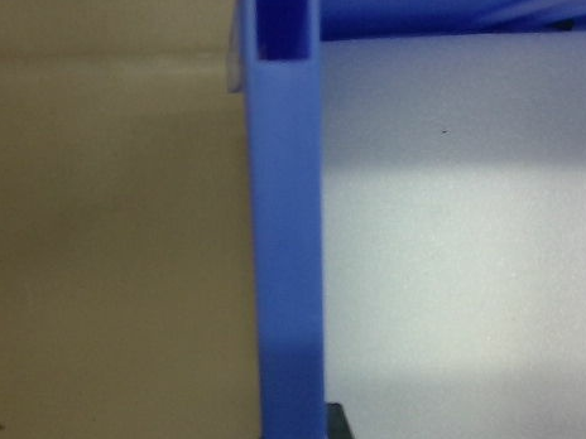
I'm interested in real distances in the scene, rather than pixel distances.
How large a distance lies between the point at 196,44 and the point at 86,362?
174 millimetres

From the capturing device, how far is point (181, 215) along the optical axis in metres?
0.293

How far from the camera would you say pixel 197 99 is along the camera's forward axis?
0.936 ft

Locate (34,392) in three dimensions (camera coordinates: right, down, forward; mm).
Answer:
(-138, 93, 305)

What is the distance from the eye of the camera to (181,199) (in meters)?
0.292

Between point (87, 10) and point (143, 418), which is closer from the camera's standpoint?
point (87, 10)

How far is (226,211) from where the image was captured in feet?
0.963

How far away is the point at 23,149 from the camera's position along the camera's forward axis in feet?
0.938

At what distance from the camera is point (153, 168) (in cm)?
28.9

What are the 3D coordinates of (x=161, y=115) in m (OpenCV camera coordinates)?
(-0.065, -0.051, 0.286)

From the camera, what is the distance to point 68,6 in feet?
0.909

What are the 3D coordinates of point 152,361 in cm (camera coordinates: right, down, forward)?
(-7.4, 7.5, 30.5)

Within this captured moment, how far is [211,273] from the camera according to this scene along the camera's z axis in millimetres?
298

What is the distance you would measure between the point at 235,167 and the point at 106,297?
9.6 cm

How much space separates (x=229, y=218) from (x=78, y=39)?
113mm

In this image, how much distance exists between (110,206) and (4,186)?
0.054m

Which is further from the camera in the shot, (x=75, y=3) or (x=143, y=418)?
(x=143, y=418)

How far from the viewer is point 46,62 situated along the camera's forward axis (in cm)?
28.0

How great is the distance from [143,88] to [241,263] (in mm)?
99

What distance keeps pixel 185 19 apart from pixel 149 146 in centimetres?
6.4
